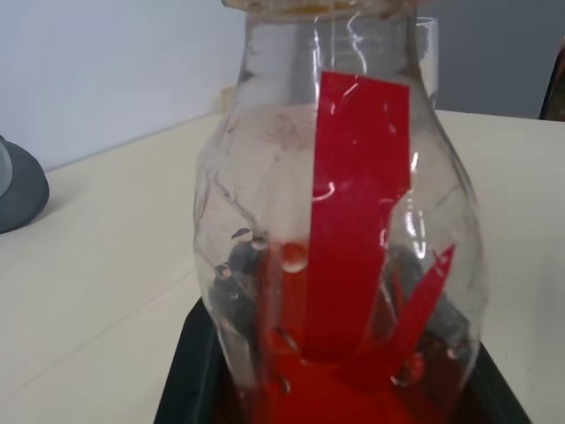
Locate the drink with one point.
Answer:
[335,389]

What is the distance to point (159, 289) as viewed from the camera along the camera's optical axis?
0.289m

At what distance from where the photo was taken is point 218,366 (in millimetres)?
62

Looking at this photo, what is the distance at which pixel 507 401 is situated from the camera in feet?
0.228

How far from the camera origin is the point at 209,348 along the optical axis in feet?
0.208

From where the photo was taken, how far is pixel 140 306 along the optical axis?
0.275 meters

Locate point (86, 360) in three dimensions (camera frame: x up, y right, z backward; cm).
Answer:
(-10.1, -13.5, -23.7)

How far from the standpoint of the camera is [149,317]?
265 mm

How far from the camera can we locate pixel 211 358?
0.063 metres

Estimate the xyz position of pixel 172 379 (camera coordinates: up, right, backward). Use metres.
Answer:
(-0.030, -0.020, -0.063)

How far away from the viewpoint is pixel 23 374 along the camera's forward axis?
0.232m
